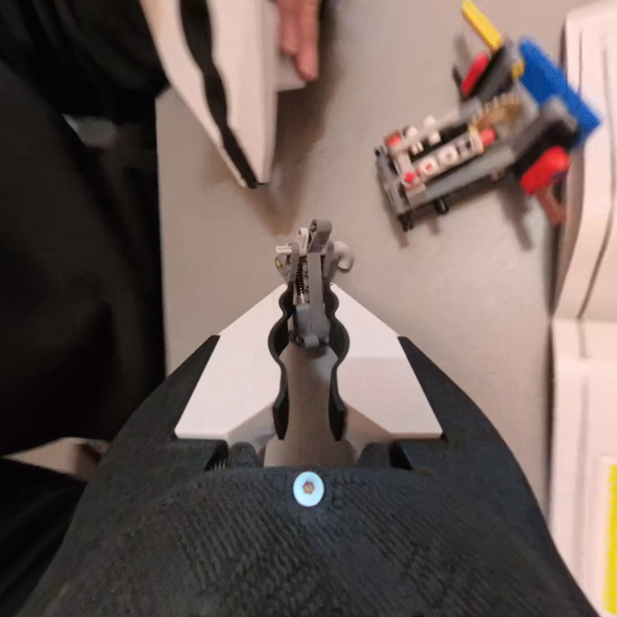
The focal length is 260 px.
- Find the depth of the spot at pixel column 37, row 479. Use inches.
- Approx. 8.6 inches
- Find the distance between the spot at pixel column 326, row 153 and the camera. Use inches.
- Approx. 6.7 inches
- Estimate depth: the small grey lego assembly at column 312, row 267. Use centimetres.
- Approx. 13.4 centimetres
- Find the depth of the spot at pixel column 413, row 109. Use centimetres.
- Approx. 14.6 centimetres
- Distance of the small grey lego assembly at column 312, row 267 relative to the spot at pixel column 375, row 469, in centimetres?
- Approx. 9.9 centimetres
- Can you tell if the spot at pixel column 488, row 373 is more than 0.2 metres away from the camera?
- No
